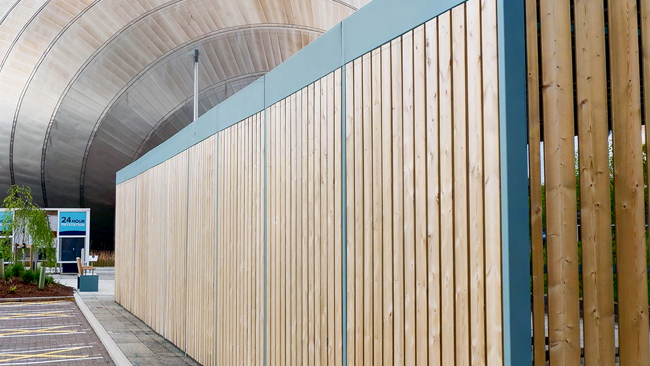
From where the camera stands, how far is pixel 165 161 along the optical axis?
13.1m

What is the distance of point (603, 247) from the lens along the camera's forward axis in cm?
372

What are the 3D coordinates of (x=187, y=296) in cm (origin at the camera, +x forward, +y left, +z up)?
(1114, 195, -161)

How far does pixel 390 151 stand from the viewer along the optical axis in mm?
4888

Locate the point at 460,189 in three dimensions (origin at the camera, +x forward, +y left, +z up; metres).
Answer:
(4.08, -0.72, -0.04)

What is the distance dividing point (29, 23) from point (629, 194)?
3515 centimetres

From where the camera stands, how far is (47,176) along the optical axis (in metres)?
34.2

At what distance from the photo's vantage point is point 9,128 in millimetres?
34175

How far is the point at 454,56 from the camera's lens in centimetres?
416

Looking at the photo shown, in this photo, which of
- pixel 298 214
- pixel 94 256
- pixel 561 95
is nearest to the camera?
pixel 561 95

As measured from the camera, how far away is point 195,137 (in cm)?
1067

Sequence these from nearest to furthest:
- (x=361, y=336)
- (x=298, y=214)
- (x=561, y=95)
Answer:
(x=561, y=95) < (x=361, y=336) < (x=298, y=214)

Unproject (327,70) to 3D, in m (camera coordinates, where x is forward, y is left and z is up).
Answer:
(5.96, -0.02, 0.86)

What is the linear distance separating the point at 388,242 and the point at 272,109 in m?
2.77

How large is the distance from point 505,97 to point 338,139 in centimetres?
217

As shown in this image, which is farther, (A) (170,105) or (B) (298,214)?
(A) (170,105)

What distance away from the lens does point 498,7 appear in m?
3.70

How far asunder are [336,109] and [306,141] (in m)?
0.69

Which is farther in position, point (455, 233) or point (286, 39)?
point (286, 39)

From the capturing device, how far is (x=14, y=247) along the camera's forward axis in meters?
26.4

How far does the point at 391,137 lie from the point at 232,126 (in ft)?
13.8

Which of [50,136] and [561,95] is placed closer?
[561,95]

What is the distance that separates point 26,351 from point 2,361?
2.95 feet
